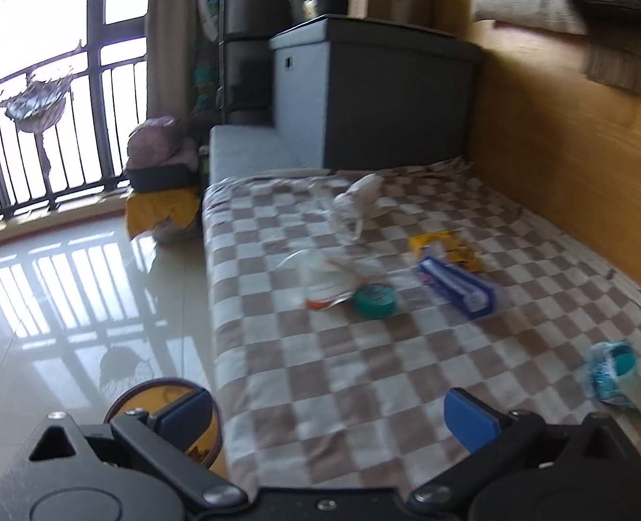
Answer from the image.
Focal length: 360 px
Q: what is distance between point x=513, y=344 and the crumpled blue-and-white packet near x=614, y=373
No need to be exact.
A: approx. 129 millimetres
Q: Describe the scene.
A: A gripper with blue pads faces a surface covered by checked fabric, with several small items scattered on it. A large grey box stands behind it, next to a wood-toned panel. On the left, light from a window with railings reflects off the shiny floor.
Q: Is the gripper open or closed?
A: Open
Q: How far apart are the brown-and-white checked cloth near x=372, y=378 and the round teal lid near x=374, y=300 in real space, point to point? No need to be exact.
A: approx. 102 millimetres
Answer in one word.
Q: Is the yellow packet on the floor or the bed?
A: Bed
Q: Which lies at the greater depth: the blue-and-white carton near x=457, y=286 or the brown-and-white checked cloth near x=372, y=378?
A: the blue-and-white carton
